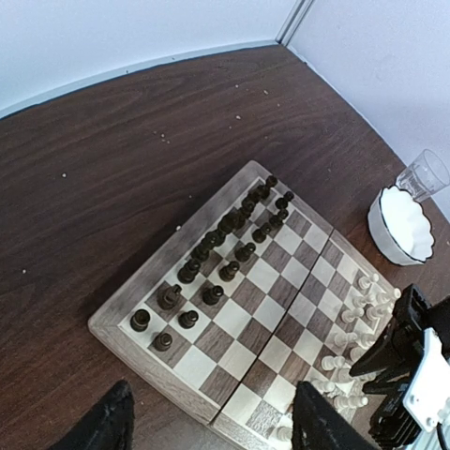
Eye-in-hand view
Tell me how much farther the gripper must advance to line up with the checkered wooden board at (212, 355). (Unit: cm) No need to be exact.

15 centimetres

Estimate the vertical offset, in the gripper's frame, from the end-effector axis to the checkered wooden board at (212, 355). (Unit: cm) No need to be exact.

down: 13 centimetres

